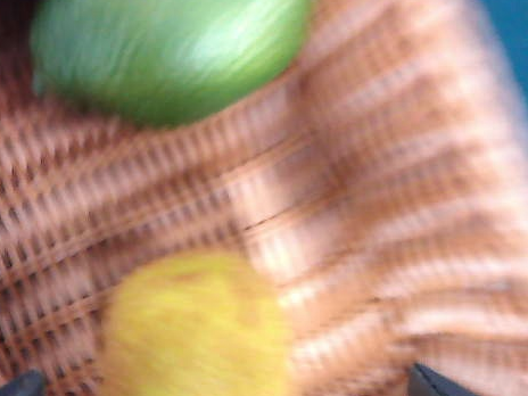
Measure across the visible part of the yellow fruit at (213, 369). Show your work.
Real size ≈ 5.5 cm
Edges: (100, 373), (293, 367)
Size in the image = √((293 − 100)² + (373 − 367)²) = 193 px
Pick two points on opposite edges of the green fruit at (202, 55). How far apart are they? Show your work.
Real size ≈ 7.5 cm
Edges: (32, 55), (295, 55)
Size in the image = 295 − 32 = 263 px
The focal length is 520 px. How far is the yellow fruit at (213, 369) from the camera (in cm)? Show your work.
Distance from the camera = focal length × real size / size in the image = 520 × 5.5 / 193 = 14.8 cm
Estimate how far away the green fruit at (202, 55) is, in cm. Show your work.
Distance from the camera = focal length × real size / size in the image = 520 × 7.5 / 263 = 14.8 cm
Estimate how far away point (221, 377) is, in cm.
13.6
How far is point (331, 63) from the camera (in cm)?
16.5
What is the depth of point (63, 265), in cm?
18.1
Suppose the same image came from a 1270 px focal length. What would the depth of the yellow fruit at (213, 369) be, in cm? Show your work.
Distance from the camera = focal length × real size / size in the image = 1270 × 5.5 / 193 = 36.2 cm
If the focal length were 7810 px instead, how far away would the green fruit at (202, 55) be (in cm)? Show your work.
Distance from the camera = focal length × real size / size in the image = 7810 × 7.5 / 263 = 222.7 cm
